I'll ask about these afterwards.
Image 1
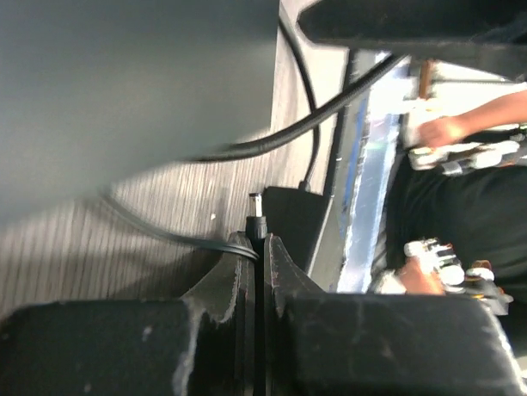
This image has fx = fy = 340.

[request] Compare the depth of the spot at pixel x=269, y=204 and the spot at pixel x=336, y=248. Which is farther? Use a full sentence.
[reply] Depth comparison of the spot at pixel x=269, y=204 and the spot at pixel x=336, y=248: the farther is the spot at pixel x=336, y=248.
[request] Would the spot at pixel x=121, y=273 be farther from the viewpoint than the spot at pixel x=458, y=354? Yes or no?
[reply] yes
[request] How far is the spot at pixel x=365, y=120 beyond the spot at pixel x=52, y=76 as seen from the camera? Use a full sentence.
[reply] With the spot at pixel x=52, y=76 set to zero depth, the spot at pixel x=365, y=120 sits at 335 mm.
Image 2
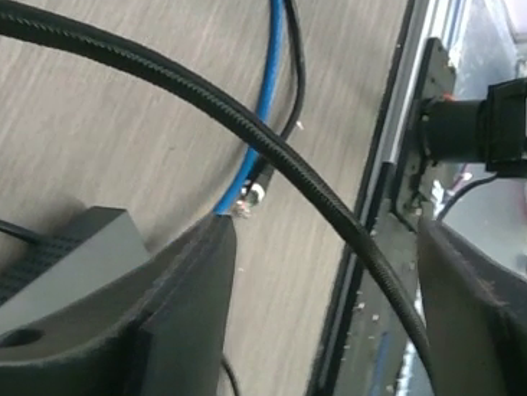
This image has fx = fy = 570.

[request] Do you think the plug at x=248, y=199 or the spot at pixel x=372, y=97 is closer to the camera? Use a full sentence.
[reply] Between the plug at x=248, y=199 and the spot at pixel x=372, y=97, the one that comes first in depth is the plug at x=248, y=199.
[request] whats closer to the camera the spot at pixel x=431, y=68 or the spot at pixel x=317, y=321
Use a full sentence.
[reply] Of the two, the spot at pixel x=431, y=68 and the spot at pixel x=317, y=321, the one nearest the camera is the spot at pixel x=317, y=321.
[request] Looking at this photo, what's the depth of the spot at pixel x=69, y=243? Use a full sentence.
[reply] In camera coordinates, the spot at pixel x=69, y=243 has a depth of 246 mm.
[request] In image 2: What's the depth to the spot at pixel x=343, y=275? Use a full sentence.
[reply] The spot at pixel x=343, y=275 appears at a camera distance of 463 mm.
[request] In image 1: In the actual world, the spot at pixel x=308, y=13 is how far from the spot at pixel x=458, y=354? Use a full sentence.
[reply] Going straight from the spot at pixel x=308, y=13 to the spot at pixel x=458, y=354 covers 123 mm.
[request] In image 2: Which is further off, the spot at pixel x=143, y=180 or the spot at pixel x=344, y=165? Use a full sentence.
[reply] Between the spot at pixel x=143, y=180 and the spot at pixel x=344, y=165, the greater distance from the camera belongs to the spot at pixel x=344, y=165.
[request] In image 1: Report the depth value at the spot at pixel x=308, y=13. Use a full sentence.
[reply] The estimated depth of the spot at pixel x=308, y=13 from the camera is 123 mm.
